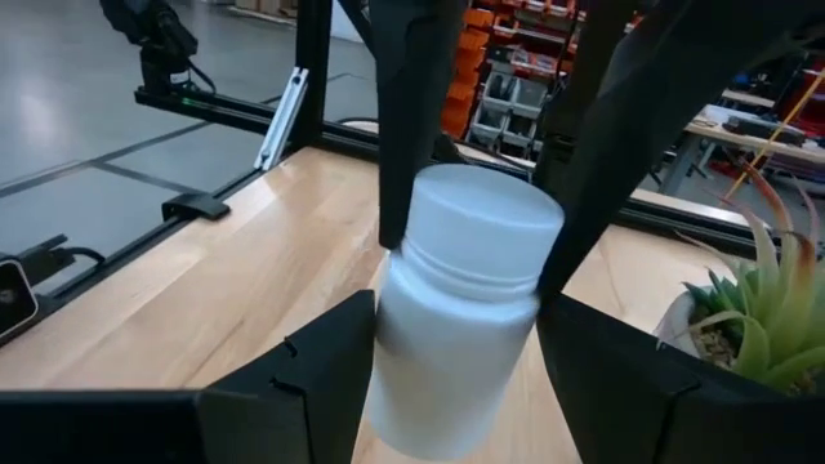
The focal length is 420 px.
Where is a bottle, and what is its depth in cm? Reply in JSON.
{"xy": [456, 302], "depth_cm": 8.8}
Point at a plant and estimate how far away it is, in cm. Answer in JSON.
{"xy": [768, 307], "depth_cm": 14.9}
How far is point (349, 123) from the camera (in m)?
0.709
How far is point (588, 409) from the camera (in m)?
0.080
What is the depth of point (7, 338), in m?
0.250
